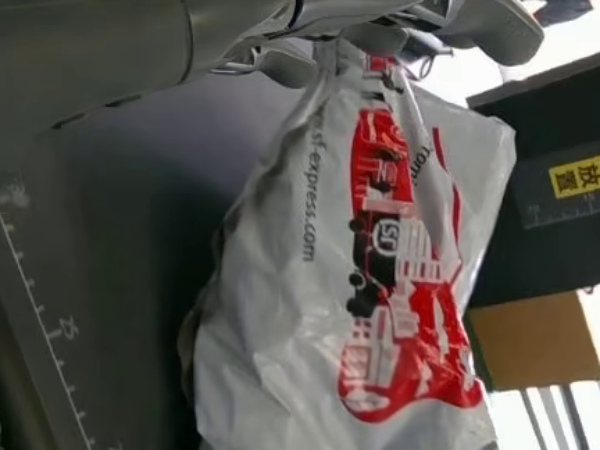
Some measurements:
Question: Give me the depth of pixel column 347, row 368.
(A) 91.5 cm
(B) 14.1 cm
(C) 26.3 cm
(D) 49.0 cm
Answer: C

Question: How far is pixel column 357, row 145 from where the picture was taken?
(A) 27.0 cm
(B) 17.5 cm
Answer: A

Question: How far is pixel column 350, row 286 located from pixel column 314, row 392?
(A) 4.7 cm
(B) 2.3 cm
Answer: A

Question: What's the depth of pixel column 350, row 286 in this frame?
(A) 54.1 cm
(B) 110.0 cm
(C) 26.6 cm
Answer: C

